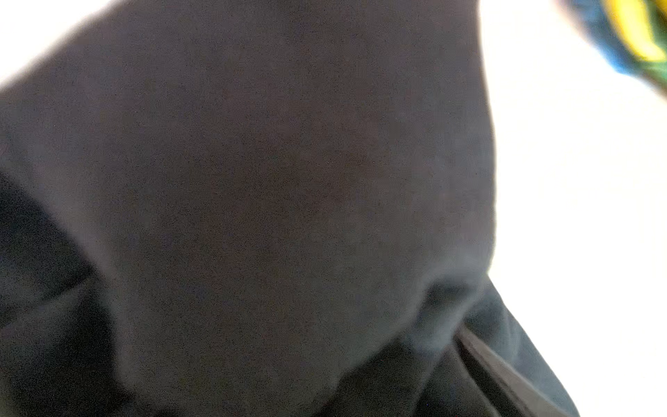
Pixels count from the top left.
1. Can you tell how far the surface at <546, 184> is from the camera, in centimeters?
Somewhere near 11.9 cm.
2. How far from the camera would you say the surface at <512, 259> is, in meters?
Roughly 0.114 m from the viewpoint.
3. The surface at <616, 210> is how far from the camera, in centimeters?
Looks like 12.0 cm.
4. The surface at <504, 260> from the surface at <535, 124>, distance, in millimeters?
That's roughly 69 mm.
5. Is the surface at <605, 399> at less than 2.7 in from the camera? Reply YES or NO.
NO.
